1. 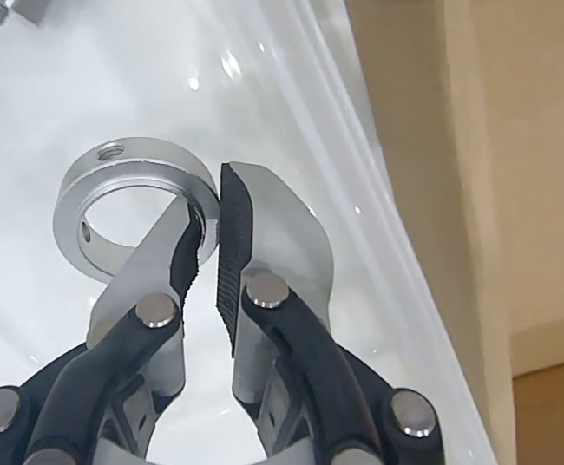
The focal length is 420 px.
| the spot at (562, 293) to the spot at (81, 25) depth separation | 8 centimeters |
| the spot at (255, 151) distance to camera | 16 centimeters |
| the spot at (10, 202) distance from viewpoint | 17 centimeters |
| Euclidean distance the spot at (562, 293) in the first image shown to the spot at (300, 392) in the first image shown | 18 centimeters |
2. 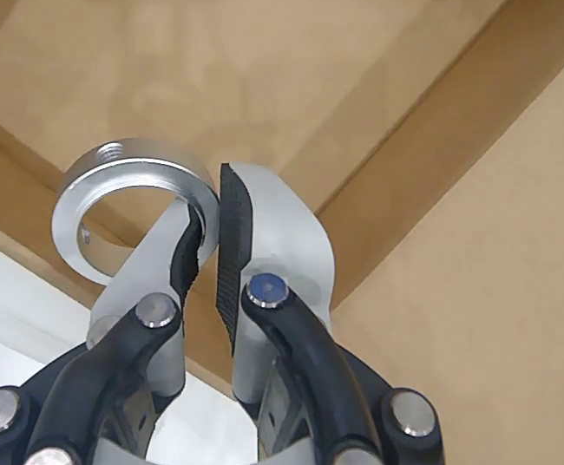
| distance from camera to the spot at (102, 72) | 19 centimeters |
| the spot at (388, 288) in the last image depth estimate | 19 centimeters |
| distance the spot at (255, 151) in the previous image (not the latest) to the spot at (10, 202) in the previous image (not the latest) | 11 centimeters |
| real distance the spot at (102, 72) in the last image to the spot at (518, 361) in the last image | 23 centimeters |
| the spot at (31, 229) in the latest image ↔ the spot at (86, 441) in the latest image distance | 13 centimeters |
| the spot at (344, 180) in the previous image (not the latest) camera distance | 17 centimeters |
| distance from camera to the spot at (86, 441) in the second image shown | 6 centimeters |
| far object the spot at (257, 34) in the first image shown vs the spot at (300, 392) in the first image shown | The spot at (257, 34) in the first image shown |
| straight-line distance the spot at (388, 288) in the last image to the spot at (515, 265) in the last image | 5 centimeters |
